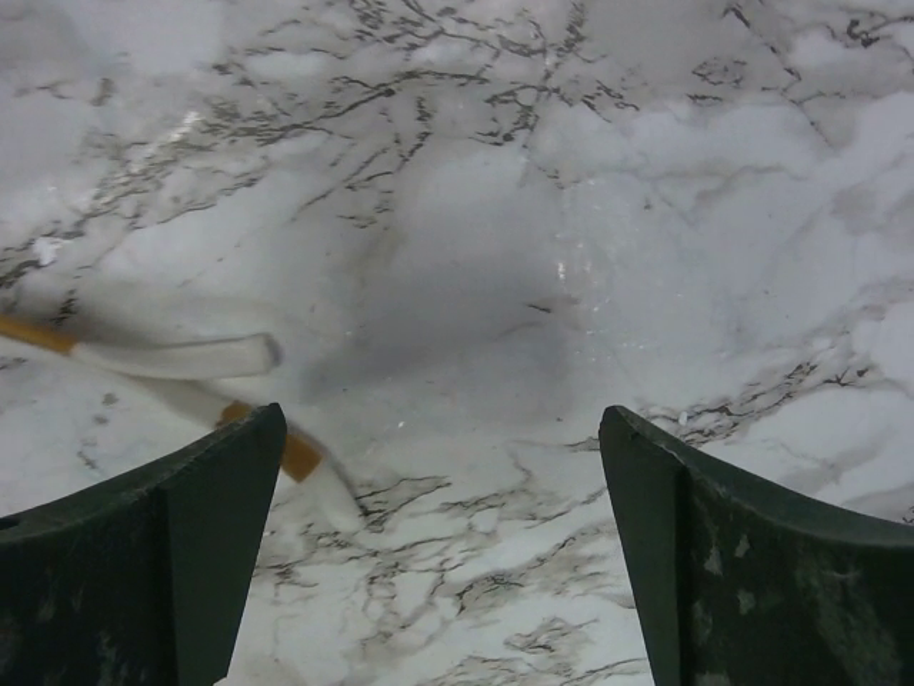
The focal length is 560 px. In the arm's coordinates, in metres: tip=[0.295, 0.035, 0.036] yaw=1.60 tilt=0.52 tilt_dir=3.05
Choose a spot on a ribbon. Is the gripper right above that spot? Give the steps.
Ribbon: at (172, 358)
Where the gripper would land: (437, 387)
Offset right in the picture ~ -0.076 m
Offset up in the picture ~ 0.014 m
Picture right, in the arm's axes = (cos(yaw), sin(yaw)) = (cos(1.60), sin(1.60)) = (-0.029, 1.000)
Picture up, in the arm's axes = (-sin(yaw), cos(yaw)) = (-1.000, -0.029)
Move = offset right * picture right + offset up * picture up = -0.076 * (-0.029, 1.000) + 0.014 * (-1.000, -0.029) = (-0.012, -0.076) m
Goal = tip + move = (0.295, 0.035) + (-0.012, -0.076) = (0.283, -0.041) m
Length of the move = sqrt((-0.012)**2 + (-0.076)**2) = 0.077 m
Lined up (within 0.02 m)? 0.077 >= 0.02, so no
